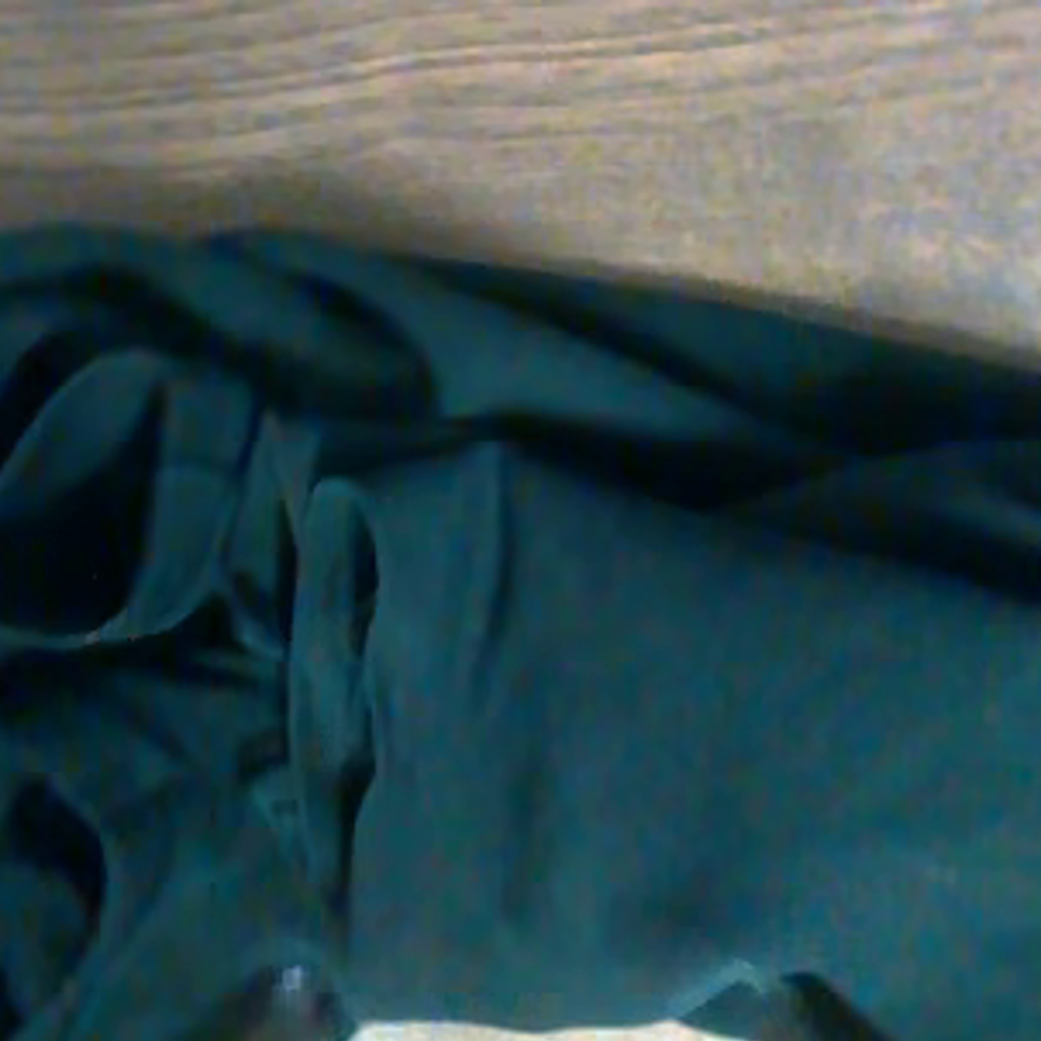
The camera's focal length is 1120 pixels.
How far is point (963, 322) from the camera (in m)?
0.227
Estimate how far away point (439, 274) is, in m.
0.247
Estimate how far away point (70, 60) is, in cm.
25.6
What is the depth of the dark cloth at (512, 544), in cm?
25.9
